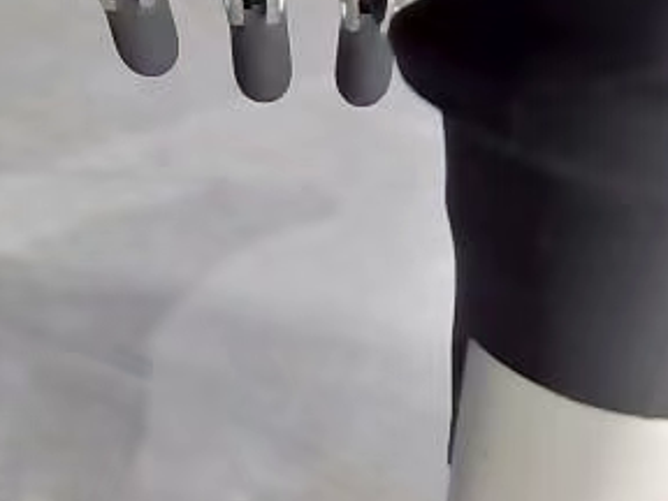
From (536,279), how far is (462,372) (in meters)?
0.021

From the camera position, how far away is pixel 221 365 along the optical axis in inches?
6.56

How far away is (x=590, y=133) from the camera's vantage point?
0.168 feet

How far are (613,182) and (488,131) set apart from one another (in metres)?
0.011

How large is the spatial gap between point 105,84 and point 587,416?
167mm

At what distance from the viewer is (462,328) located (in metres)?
0.078

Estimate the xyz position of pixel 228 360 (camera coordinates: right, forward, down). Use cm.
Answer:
(-2.4, 16.7, 2.5)

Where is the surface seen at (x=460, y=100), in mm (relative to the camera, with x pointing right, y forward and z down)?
(11, 57, -13)

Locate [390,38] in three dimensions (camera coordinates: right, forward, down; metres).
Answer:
(0.005, 0.064, -0.020)

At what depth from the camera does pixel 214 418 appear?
16.5 cm

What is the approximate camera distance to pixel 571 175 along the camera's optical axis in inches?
2.12

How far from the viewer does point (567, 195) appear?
0.055 metres

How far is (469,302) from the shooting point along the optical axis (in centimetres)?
7.3

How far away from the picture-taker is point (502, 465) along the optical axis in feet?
0.249

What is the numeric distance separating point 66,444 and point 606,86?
6.25 inches

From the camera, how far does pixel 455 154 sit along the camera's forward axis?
62mm
